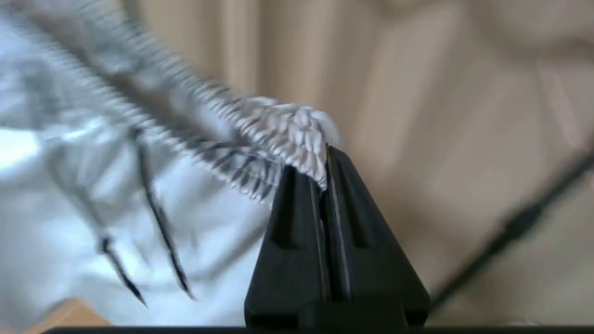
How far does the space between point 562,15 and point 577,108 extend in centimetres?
14.2

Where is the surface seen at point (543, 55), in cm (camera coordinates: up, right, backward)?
(16.1, 35.6, -42.4)

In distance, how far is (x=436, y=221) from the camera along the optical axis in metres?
0.713

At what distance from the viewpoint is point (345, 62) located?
1.861 feet

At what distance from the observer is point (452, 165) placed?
0.600 metres

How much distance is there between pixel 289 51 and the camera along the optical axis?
605 mm

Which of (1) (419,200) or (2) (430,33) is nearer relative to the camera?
(2) (430,33)

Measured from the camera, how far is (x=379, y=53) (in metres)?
0.530

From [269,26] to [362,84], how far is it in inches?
8.32

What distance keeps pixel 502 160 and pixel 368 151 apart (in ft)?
0.836

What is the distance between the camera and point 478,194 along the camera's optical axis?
608 mm

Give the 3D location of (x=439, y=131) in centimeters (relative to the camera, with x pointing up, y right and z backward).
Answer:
(7.0, 27.7, -57.3)

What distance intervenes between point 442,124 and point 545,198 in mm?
257

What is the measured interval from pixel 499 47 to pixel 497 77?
47mm

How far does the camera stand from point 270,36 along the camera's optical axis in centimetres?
58.9

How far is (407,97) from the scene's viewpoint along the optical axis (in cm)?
56.4

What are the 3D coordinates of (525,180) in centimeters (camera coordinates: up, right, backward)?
(-2.3, 42.4, -54.6)

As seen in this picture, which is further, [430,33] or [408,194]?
[408,194]

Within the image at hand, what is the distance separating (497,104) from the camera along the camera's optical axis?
1.622ft

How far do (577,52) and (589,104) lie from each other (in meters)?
0.084
